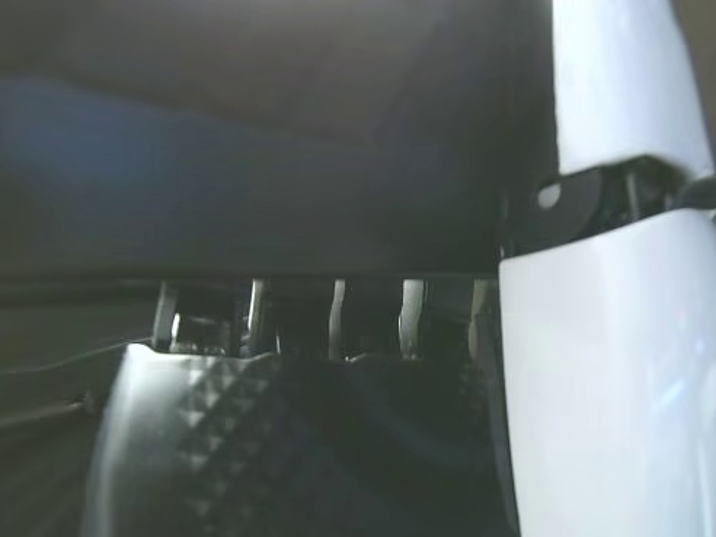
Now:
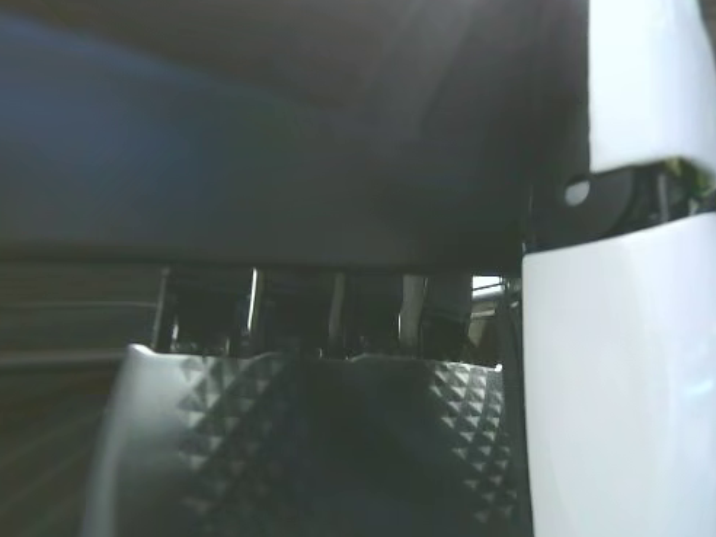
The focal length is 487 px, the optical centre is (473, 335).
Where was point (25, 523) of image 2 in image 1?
out of view
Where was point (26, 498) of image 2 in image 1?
out of view
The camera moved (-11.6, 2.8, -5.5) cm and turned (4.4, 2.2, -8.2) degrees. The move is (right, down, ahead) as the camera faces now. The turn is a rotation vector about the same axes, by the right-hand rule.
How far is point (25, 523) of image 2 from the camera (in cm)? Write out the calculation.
Match in image 1: out of view, so can't triangulate
Depth ≈ 41.1 cm
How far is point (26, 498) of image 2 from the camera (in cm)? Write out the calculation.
Match in image 1: out of view, so can't triangulate
Depth ≈ 42.2 cm
